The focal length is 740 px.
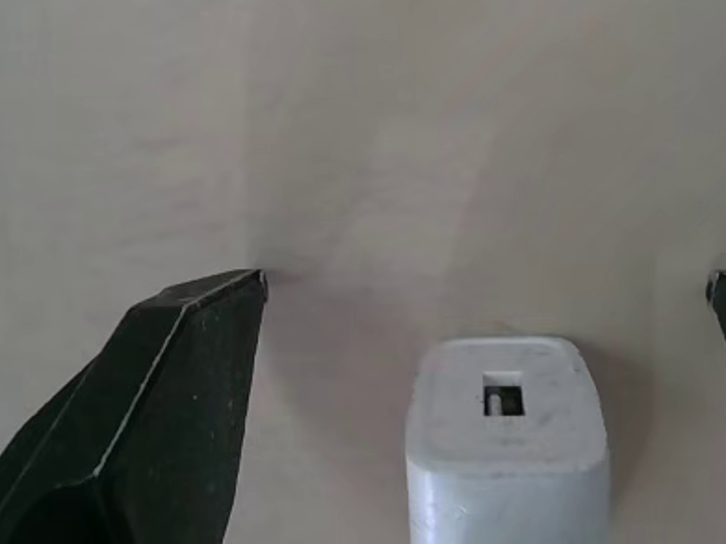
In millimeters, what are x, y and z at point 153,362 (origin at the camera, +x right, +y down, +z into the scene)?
(-19, 8, 71)

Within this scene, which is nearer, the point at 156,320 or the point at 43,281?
the point at 156,320

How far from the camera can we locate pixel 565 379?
0.093 metres

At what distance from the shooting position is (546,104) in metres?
0.096

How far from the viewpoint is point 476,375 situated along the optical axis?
3.72 inches

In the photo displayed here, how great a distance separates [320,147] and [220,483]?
1.79 inches

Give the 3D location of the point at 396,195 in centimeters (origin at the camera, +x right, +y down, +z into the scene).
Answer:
(0.5, -1.1, 10.3)

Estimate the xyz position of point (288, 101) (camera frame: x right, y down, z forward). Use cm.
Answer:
(-1.0, -2.4, 10.2)

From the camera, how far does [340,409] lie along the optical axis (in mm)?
112

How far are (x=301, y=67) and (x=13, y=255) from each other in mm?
51

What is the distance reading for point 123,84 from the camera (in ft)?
0.343

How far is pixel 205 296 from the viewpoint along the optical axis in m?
0.085

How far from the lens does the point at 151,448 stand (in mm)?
69

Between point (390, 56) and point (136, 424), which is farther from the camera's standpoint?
point (390, 56)

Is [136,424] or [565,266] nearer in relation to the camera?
[136,424]

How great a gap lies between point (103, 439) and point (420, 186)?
2.14 inches

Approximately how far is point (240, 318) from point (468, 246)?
0.109ft

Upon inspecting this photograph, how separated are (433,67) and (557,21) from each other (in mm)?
18

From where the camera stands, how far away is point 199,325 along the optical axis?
0.081 meters

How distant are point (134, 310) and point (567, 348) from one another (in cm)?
5.2

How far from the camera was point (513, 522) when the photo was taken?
3.24 inches
